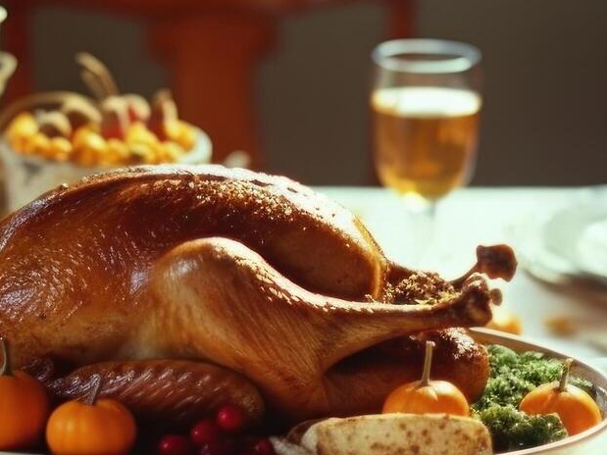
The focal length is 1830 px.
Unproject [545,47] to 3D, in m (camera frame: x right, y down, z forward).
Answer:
(0.51, -0.38, 3.84)

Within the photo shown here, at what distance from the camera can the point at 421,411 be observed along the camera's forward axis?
1.30 m

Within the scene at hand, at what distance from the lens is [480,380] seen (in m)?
1.39

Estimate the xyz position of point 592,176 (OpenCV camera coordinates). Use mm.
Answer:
(618, -108, 3922)

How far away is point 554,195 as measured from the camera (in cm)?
224

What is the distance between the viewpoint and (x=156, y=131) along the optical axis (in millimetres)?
1961

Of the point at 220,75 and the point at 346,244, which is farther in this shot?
the point at 220,75

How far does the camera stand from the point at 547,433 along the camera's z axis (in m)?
1.30

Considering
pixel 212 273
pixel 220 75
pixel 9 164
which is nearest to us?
pixel 212 273

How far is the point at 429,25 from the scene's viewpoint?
385 centimetres

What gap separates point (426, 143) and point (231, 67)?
91 centimetres

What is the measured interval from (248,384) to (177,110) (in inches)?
57.5

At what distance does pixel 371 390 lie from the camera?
4.42 ft

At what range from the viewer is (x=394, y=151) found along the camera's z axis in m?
1.93

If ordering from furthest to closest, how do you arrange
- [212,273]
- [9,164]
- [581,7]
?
1. [581,7]
2. [9,164]
3. [212,273]

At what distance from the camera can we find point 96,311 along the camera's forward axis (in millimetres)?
1350

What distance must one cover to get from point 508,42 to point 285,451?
267 centimetres

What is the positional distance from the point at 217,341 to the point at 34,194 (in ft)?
2.04

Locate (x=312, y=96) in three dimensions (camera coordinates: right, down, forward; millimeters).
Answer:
(18, -275, 3855)

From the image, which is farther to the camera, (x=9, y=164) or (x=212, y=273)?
(x=9, y=164)

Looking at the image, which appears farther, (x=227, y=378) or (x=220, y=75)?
(x=220, y=75)

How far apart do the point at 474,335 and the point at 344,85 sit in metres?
2.33

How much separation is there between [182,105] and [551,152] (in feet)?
4.49
